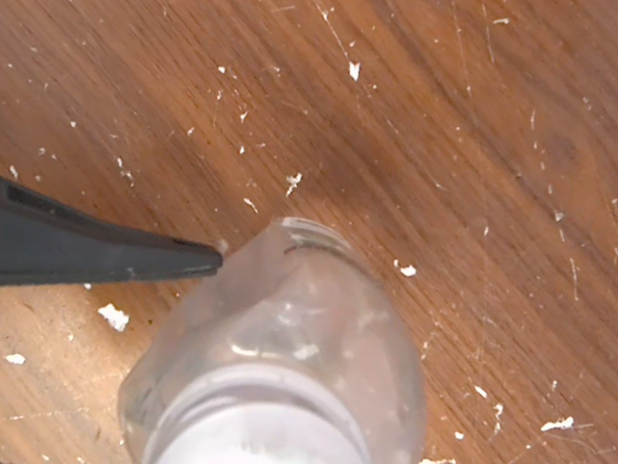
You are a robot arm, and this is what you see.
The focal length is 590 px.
Query: Estimate how far from the lens the surface at column 438, row 49 is.
Result: 25.3 centimeters
Query: Please tell me the depth of the surface at column 337, row 445 as seen from the camera.
Result: 8.7 centimeters
Query: depth from camera for the surface at column 27, row 57
Result: 23.9 centimeters
